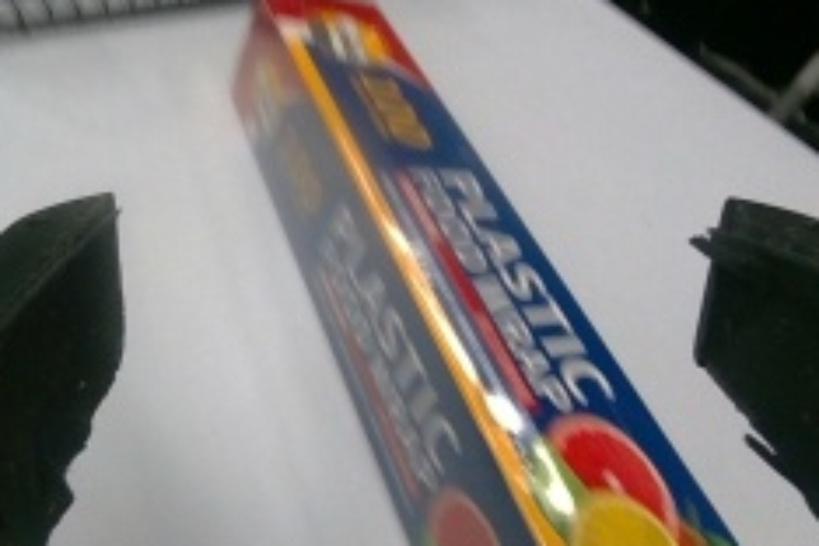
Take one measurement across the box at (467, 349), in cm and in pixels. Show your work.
Real size ≈ 7.3 cm
Edges: (361, 422), (564, 285)
Size in pixels = √((564 - 361)² + (422 - 285)²) = 245 px
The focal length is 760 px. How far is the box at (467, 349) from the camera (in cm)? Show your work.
Depth = focal length · real size / size in pixels = 760 · 7.3 / 245 = 22.6 cm
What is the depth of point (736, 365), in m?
0.090
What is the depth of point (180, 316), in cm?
24.4
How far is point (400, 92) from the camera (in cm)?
27.4
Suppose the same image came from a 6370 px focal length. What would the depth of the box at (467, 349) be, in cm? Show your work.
Depth = focal length · real size / size in pixels = 6370 · 7.3 / 245 = 189.8 cm
